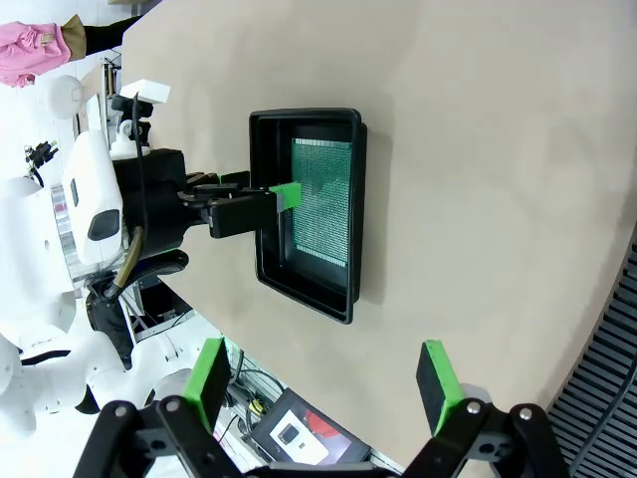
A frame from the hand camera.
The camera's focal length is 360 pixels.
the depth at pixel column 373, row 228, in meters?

0.311 meters

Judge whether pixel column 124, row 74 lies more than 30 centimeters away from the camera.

Yes

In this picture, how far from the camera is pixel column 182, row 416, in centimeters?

8.4 centimeters

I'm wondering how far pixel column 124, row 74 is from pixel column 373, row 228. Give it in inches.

28.6 inches

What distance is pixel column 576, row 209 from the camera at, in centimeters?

18.6 centimeters

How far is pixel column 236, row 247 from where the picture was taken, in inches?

19.2 inches

